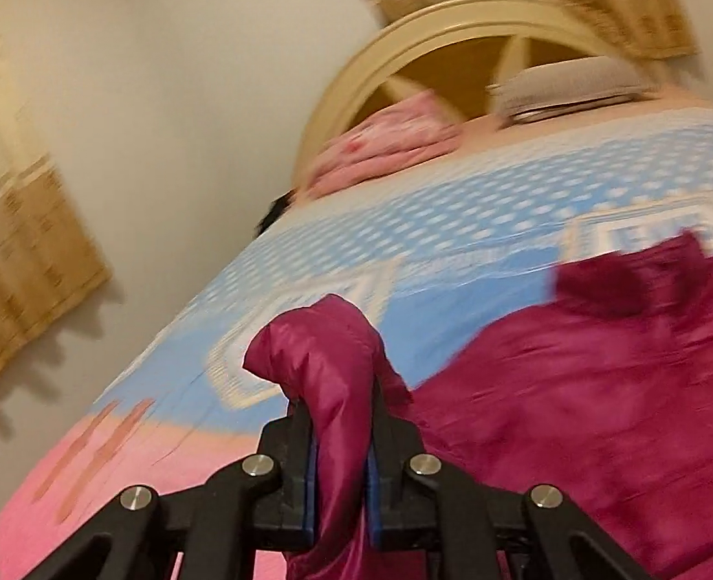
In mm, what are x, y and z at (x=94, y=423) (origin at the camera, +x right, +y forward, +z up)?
(-496, 612, -260)

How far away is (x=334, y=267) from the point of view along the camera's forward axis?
800mm

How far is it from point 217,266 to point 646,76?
2.36 m

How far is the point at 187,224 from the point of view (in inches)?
77.23

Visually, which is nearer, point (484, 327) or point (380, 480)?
point (380, 480)

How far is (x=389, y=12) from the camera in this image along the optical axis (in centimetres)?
144.4

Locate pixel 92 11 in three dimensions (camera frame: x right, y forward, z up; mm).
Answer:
(-1398, 1389, 1499)

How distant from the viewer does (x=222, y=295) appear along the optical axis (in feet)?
3.10

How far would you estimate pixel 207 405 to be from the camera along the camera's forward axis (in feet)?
1.78

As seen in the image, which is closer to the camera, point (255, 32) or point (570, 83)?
point (570, 83)

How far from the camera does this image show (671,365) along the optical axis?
0.26 meters

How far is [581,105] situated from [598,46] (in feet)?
1.44

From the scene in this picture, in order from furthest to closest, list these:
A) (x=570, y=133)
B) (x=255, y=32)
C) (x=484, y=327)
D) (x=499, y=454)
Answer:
(x=255, y=32), (x=570, y=133), (x=484, y=327), (x=499, y=454)

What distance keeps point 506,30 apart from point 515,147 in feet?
2.39

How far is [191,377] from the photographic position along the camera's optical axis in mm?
635

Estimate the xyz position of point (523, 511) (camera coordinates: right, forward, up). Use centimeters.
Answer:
(3.1, 6.1, -4.0)

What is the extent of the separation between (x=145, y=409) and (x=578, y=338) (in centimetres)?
64.5

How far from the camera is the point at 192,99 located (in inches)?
77.50

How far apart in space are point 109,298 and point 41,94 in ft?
3.33

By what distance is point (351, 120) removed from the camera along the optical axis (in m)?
1.75

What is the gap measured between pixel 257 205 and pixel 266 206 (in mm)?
65

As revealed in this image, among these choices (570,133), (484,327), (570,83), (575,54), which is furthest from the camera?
(575,54)

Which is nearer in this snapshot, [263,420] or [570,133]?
[263,420]
